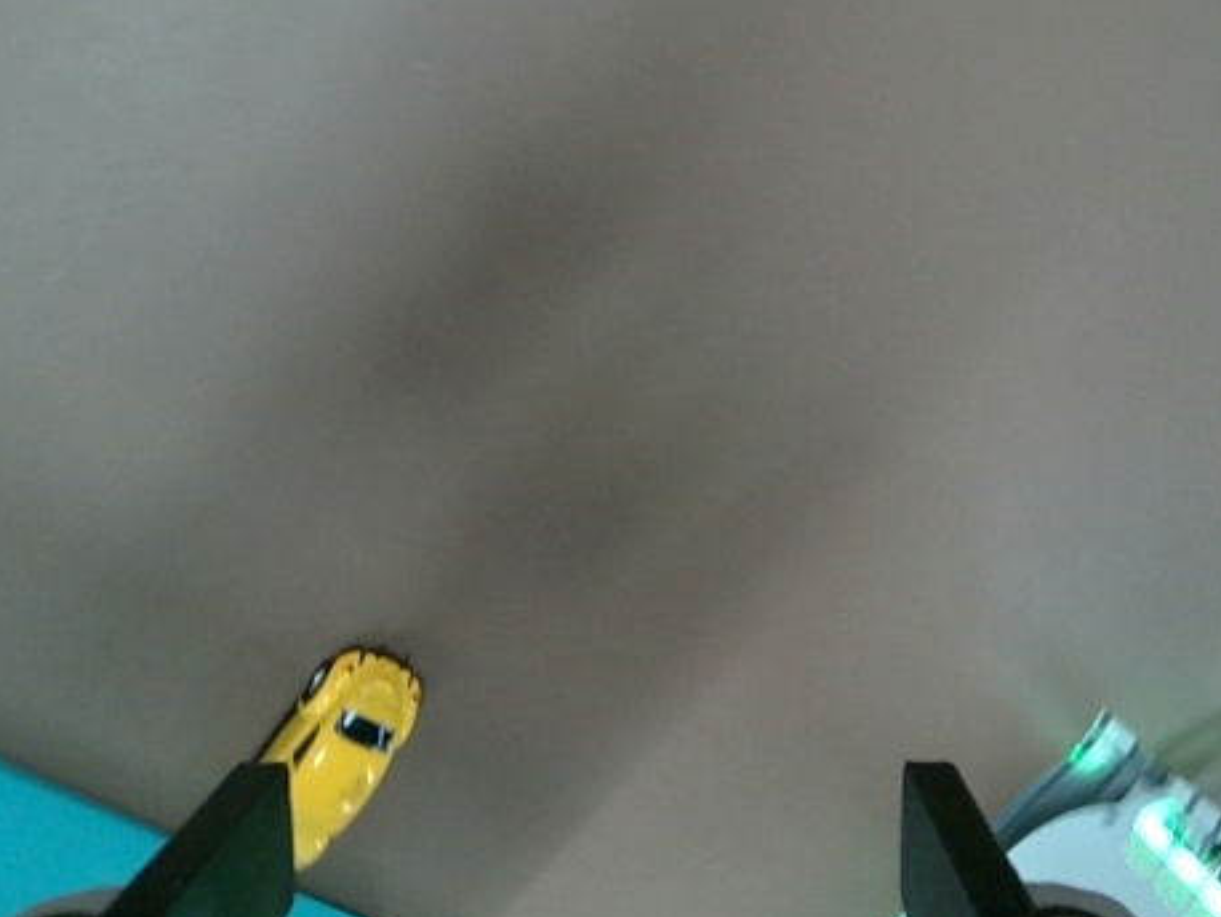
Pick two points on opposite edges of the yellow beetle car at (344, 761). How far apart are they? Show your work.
Actual size: about 4.9 cm
Edge pixels: (285, 720), (379, 785)
Apparent size = sqrt((379 - 285)^2 + (785 - 720)^2) = 114 px
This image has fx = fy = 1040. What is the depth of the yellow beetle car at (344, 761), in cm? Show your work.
Depth = focal length * actual size / apparent size = 1040 * 4.9 / 114 = 44.7 cm
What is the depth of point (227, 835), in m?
0.129
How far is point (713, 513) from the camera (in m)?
0.481
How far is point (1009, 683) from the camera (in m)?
0.576
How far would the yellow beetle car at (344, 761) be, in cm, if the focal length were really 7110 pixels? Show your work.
Depth = focal length * actual size / apparent size = 7110 * 4.9 / 114 = 305.6 cm
